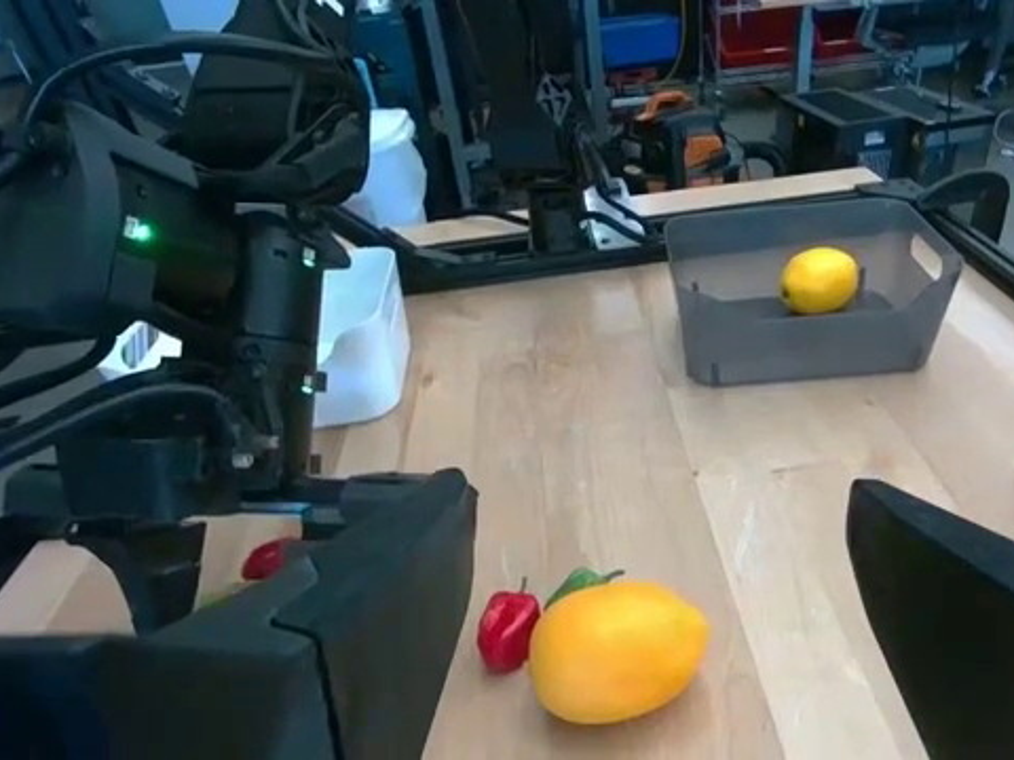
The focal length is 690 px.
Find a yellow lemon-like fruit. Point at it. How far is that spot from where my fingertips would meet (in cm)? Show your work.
Where the fingertips would meet: pixel (675, 501), depth ≈ 10.9 cm
Yellow lemon-like fruit: pixel (818, 273), depth ≈ 51.9 cm
Forward = object depth − fingertip depth = 51.9 − 10.9 = 41.0 cm
Right of the fingertips ≈ 14.8 cm
Down from the fingertips ≈ -10.3 cm
Straight-line distance = √(forward² + right² + down²) = √(41.0² + 14.8² + (-10.3)²) = 44.8 cm
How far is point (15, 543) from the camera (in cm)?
43.1
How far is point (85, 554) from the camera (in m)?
0.420
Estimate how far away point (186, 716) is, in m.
0.041
